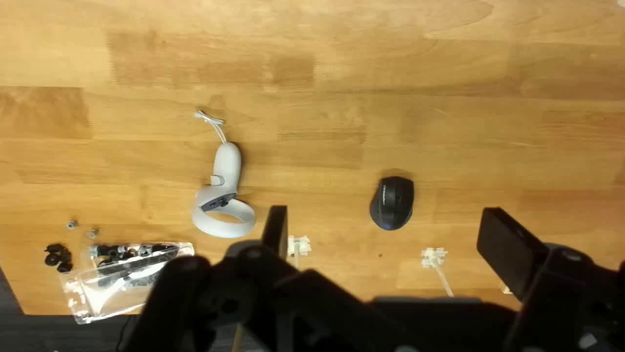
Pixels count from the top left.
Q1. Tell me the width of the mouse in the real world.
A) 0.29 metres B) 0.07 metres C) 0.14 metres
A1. B)

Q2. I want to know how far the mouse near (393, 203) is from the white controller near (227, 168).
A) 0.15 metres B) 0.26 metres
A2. B)

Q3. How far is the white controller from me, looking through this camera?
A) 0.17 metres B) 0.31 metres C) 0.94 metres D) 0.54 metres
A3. D)

